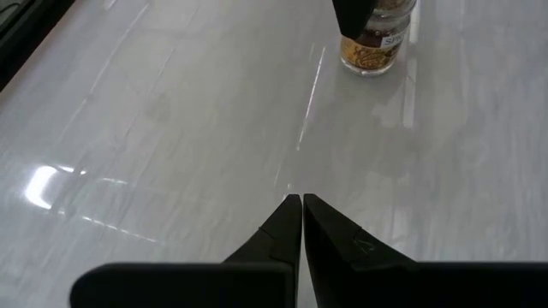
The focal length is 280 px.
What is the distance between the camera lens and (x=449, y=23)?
220 mm

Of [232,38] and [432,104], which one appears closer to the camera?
[432,104]

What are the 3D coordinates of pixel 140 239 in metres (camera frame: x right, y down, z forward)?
(-0.082, 0.050, 0.166)

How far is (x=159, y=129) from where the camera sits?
0.654ft

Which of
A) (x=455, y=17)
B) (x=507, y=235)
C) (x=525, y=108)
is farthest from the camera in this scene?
(x=455, y=17)

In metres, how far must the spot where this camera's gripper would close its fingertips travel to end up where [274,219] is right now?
0.030

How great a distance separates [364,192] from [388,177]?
0.018 meters

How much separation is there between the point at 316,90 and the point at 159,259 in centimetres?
15.2

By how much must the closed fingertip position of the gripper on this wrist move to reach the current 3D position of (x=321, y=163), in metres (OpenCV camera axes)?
(0.019, -0.015, 0.068)

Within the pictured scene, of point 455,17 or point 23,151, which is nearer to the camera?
point 23,151

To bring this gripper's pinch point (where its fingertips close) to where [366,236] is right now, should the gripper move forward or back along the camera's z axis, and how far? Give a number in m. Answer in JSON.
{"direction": "back", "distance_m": 0.040}

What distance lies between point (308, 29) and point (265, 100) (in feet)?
0.259

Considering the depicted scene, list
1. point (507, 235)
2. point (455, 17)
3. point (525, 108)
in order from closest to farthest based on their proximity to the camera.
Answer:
point (507, 235), point (525, 108), point (455, 17)

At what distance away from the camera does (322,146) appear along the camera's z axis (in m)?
0.183

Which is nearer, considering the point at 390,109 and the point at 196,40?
the point at 390,109

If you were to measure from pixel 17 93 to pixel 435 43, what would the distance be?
33.9 centimetres

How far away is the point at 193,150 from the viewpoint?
0.190 m

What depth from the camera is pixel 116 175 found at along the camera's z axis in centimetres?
18.6

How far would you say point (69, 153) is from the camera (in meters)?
0.197

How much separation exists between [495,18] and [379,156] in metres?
0.161

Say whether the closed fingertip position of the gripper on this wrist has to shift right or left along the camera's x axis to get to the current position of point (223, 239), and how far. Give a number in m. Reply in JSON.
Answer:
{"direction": "left", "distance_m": 0.041}

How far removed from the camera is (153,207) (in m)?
0.174

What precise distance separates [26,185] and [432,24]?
0.325 meters

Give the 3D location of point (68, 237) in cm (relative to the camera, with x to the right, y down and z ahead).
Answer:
(-12.9, 5.0, 17.1)

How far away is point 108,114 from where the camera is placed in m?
0.210

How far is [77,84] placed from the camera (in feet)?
0.740

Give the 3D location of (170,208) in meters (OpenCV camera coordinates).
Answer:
(-0.066, 0.032, 0.173)
